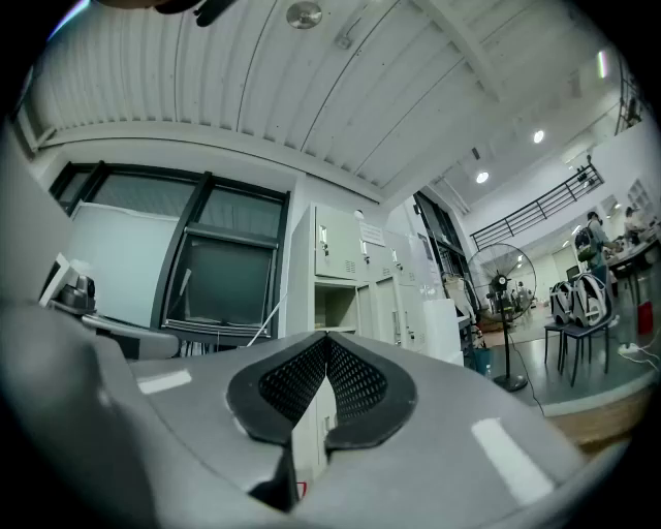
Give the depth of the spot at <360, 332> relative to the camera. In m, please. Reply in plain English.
The spot at <360, 332> has a depth from the camera of 0.741 m.

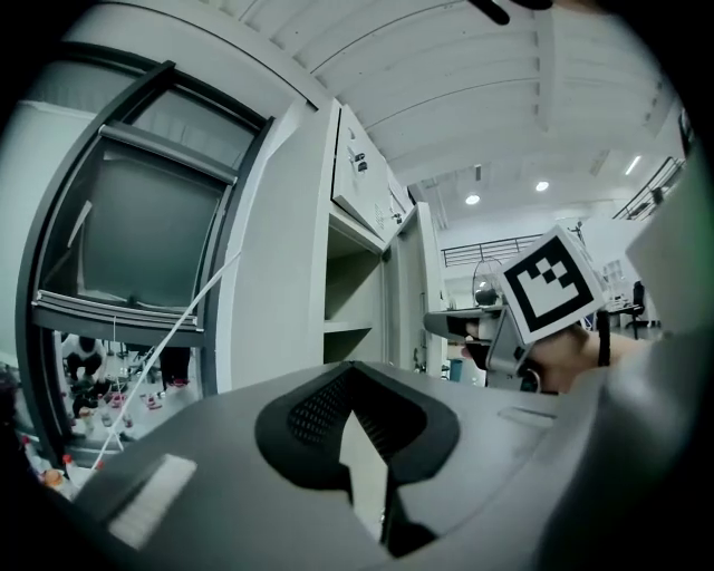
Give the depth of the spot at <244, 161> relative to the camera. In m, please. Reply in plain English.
The spot at <244, 161> has a depth from the camera of 0.862 m.

